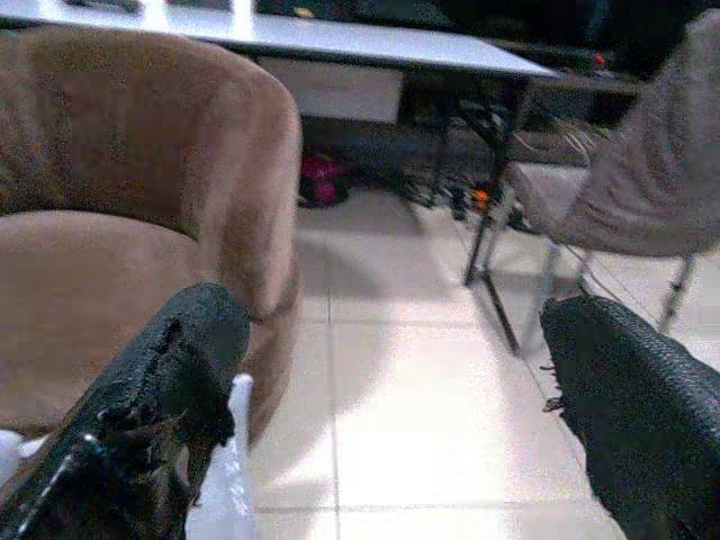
* **depth at the spot at (691, 32) (cm):** 76.9
* **farther one between the spot at (161, 42) and the spot at (180, 417):** spot at (161, 42)
* **the spot at (518, 342) depth estimate (cm):** 135.4
* **real distance the spot at (192, 325) to the spot at (691, 32) (cm):** 98.8
* **3D dist the spot at (142, 419) to the spot at (161, 42) (cm):** 106.1
* **straight-line distance the spot at (180, 417) to the spot at (212, 412) (cm):** 0.9
* **the spot at (212, 412) z-depth (cm):** 7.7
